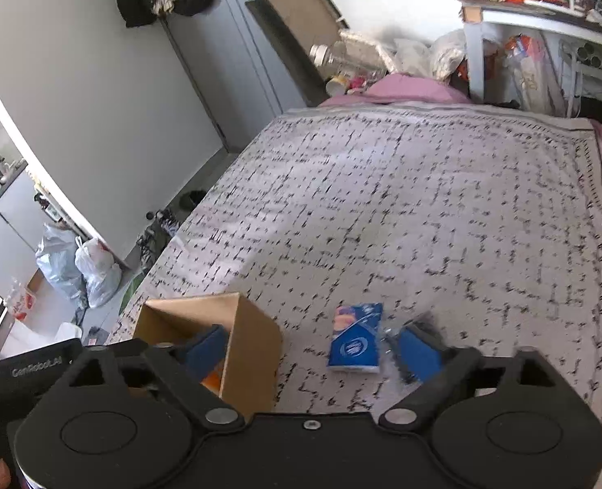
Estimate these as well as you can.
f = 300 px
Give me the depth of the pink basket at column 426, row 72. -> not in view
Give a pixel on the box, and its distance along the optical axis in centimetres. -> column 250, row 345, 26.6 cm
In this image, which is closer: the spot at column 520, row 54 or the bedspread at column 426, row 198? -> the bedspread at column 426, row 198
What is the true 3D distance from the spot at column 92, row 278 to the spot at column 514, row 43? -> 186.1 cm
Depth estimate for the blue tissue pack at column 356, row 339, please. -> 27.5 cm
